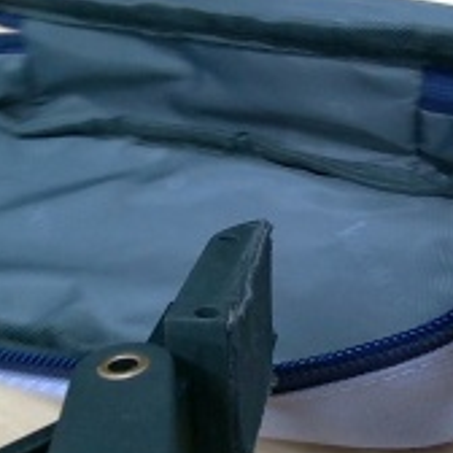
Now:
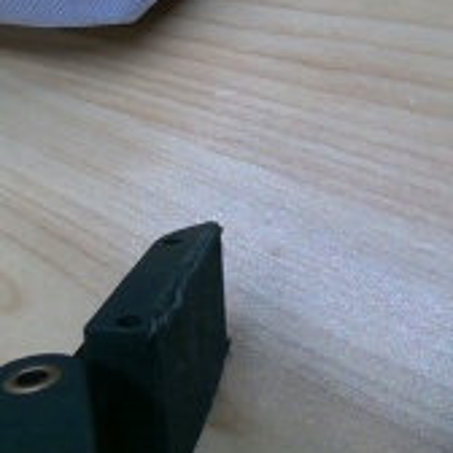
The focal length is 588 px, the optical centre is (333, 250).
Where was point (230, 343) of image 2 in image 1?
on the gripper
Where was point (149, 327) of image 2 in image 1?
on the gripper
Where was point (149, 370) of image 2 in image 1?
on the gripper
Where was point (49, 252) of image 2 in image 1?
out of view
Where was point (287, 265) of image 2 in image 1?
out of view
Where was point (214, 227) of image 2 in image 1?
on the gripper
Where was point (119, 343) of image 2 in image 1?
on the gripper
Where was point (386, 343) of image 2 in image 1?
out of view
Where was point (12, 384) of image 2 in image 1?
on the gripper
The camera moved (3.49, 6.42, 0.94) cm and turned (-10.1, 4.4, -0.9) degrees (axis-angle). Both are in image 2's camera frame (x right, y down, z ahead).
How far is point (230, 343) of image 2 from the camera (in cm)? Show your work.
In image 1: it moves with the camera, so can't triangulate
Depth ≈ 10.9 cm
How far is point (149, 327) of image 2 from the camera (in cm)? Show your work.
In image 1: it moves with the camera, so can't triangulate
Depth ≈ 6.5 cm
